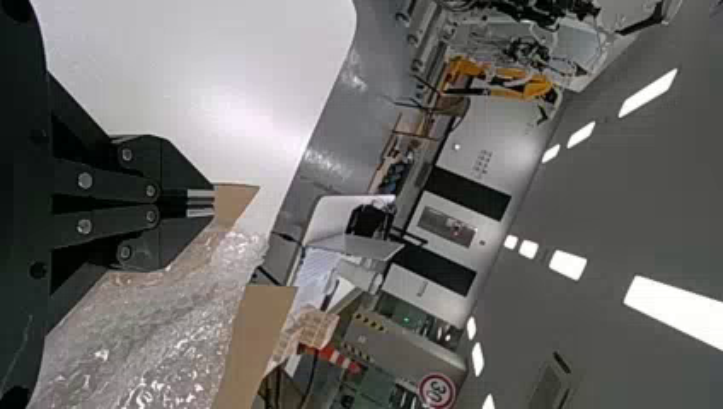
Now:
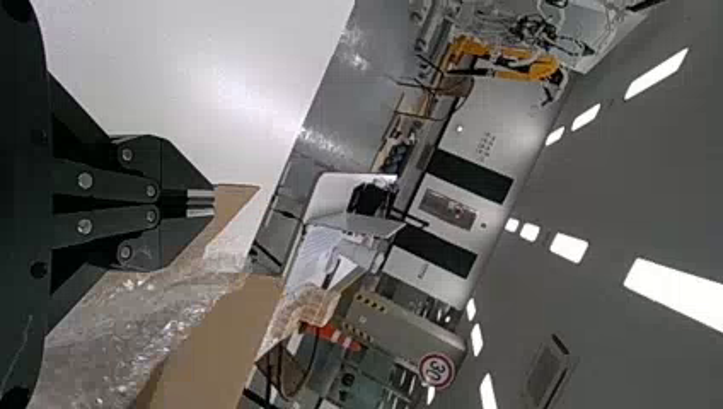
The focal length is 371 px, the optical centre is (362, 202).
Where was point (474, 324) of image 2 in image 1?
[475, 343]
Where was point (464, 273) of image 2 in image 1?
[464, 291]
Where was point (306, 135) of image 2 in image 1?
[305, 155]
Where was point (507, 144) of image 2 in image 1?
[503, 161]
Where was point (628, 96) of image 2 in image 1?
[622, 114]
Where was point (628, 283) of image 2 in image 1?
[627, 301]
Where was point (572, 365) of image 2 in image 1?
[574, 384]
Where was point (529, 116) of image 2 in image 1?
[524, 134]
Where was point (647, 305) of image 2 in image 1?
[647, 324]
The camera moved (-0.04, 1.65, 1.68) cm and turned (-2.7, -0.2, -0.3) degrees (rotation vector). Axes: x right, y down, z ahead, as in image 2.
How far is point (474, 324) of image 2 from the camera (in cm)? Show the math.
Match in image 1: (475, 343)
Lens distortion: small
Corrected for the turn = (475, 343) rotated by (2.7, 0.2, 0.3) degrees = (474, 324)
Shift in x = 474 - 474 = 0 px, too small to triangulate
Depth ≈ 775.2 cm
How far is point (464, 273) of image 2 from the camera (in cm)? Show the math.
Match in image 1: (464, 291)
Lens distortion: small
Corrected for the turn = (464, 291) rotated by (2.7, 0.2, 0.3) degrees = (464, 273)
Shift in x = 464 - 464 = 0 px, too small to triangulate
Depth ≈ 887.7 cm
